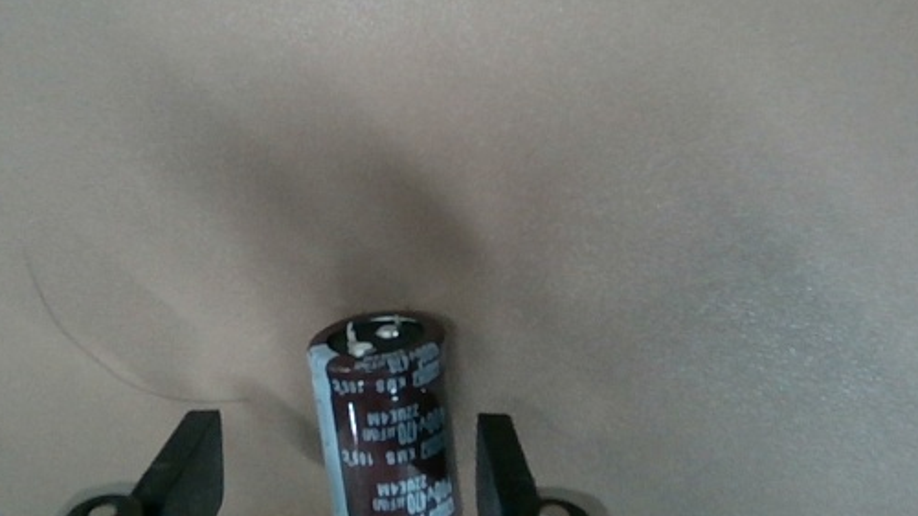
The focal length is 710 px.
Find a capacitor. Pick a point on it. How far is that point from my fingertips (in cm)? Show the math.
Where the fingertips would meet: pixel (346, 471), depth ≈ 16.4 cm
Capacitor: pixel (379, 386), depth ≈ 14.5 cm
Ahead = object depth - fingertip depth = 14.5 - 16.4 = -1.9 cm
Right of the fingertips ≈ 0.8 cm
Down from the fingertips ≈ -2.5 cm
Straight-line distance = √(ahead² + right² + down²) = √((-1.9)² + 0.8² + (-2.5)²) = 3.2 cm
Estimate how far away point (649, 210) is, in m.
0.160
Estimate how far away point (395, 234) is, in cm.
16.5
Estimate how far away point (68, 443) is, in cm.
18.3
